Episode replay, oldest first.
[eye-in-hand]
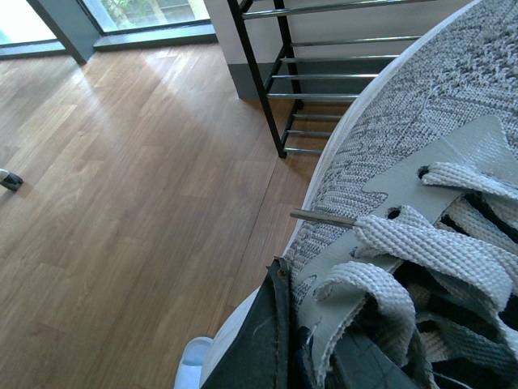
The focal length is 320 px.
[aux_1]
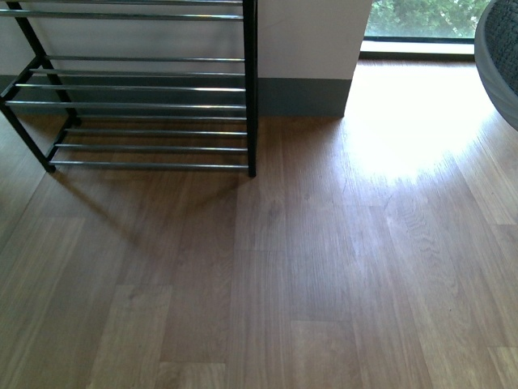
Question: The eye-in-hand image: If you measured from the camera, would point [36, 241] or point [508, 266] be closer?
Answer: point [508, 266]

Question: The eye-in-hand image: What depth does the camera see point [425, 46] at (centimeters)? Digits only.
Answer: 11.4

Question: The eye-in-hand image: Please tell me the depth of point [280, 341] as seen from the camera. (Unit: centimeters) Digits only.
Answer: 6.4

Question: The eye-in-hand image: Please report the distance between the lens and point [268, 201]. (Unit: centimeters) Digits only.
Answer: 73.4

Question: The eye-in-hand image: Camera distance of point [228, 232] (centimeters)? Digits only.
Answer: 71.3

